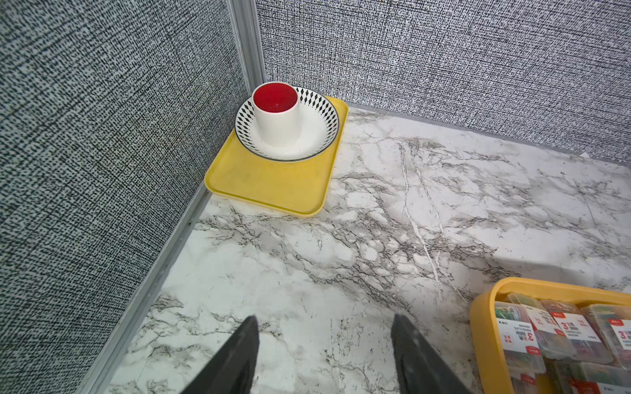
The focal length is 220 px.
How far does the arm still need to advance before the fingertips are even with the white cup at pixel 276,115?
Answer:
32.8cm.
How far does the arm still need to advance before the fingertips are even with the flat yellow tray at pixel 272,185?
Answer:
30.5cm.
How far does the arm still need to advance before the fingertips are even with the patterned bowl at pixel 317,136?
Answer:
39.4cm.
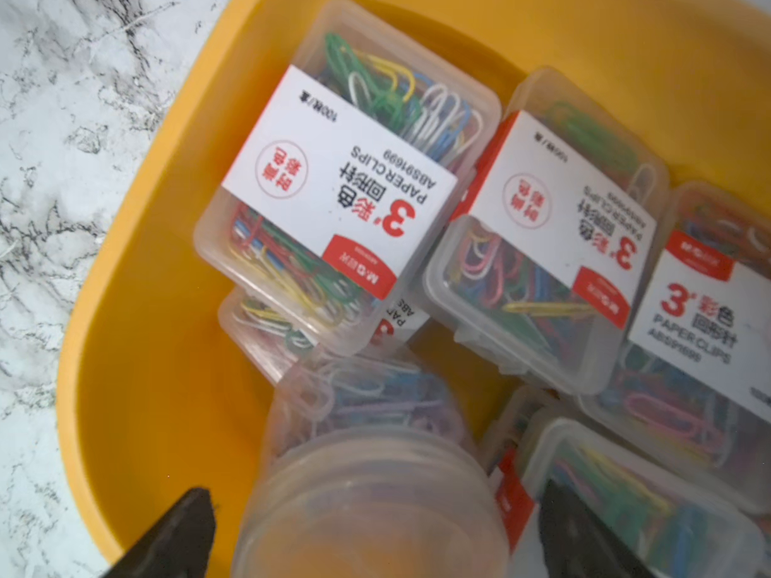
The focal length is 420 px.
How far does the arm still need to advance before the fingertips are even with the storage box at pixel 153,367?
Answer:
2.7cm.
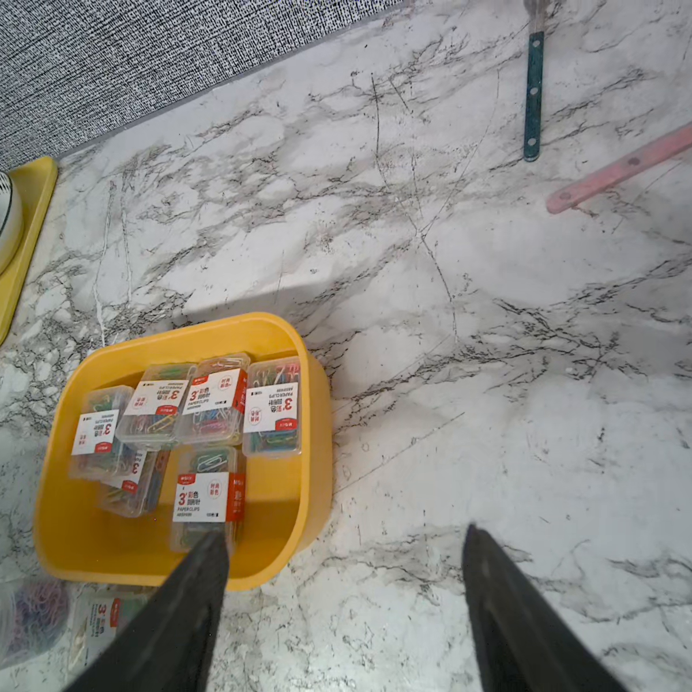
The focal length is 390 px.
How far does the arm still need to advance before the fingertips are even with the teal-handled utensil at pixel 533,96?
Answer:
30.6cm.
